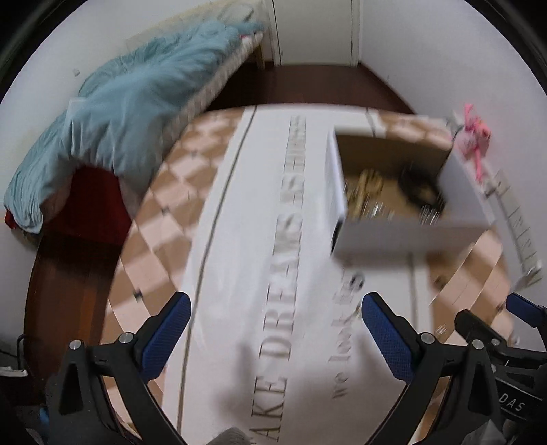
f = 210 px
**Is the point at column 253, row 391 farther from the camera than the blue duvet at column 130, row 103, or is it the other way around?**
the blue duvet at column 130, row 103

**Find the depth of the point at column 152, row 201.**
0.276 m

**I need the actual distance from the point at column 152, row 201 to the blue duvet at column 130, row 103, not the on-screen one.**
0.211 m

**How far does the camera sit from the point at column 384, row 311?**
0.085 m

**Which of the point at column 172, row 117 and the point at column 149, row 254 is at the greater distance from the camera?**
the point at column 172, row 117

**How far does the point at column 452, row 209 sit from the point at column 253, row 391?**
0.308 m

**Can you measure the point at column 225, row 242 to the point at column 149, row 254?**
0.104 m

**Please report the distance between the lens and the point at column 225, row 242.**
0.228 m

